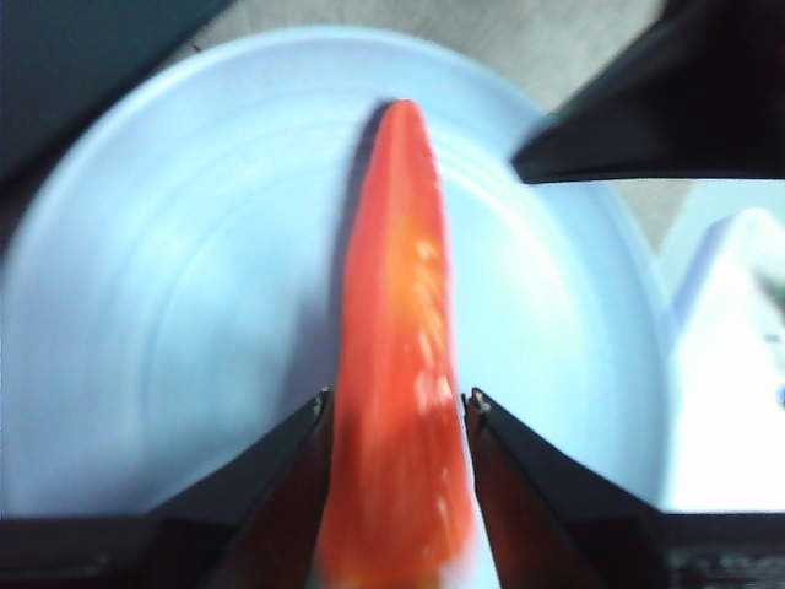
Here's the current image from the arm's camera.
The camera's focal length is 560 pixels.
How far away along the pointing direction is the carrot near x=394, y=405 from the gripper fingertips?
2.4 cm

How far apart sideways are the gripper tips and the carrot near x=394, y=405, and in what direction?
left 0.3 cm

